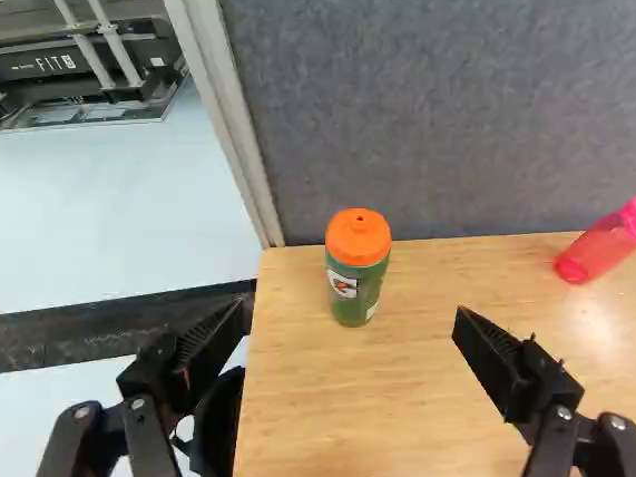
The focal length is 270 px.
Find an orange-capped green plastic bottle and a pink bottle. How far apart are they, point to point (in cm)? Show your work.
Orange-capped green plastic bottle: at (356, 232), depth ≈ 26.6 cm
Pink bottle: at (629, 230), depth ≈ 35.9 cm
Difference in the image plane ≈ 38.1 cm
Depth difference = 35.9 - 26.6 = 9.3 cm
Distance = √(difference in the image plane² + depth difference²) = √(38.1² + 9.3²) = 39.2 cm
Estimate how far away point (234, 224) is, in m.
1.409
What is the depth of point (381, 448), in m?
0.331
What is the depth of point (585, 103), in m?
0.351
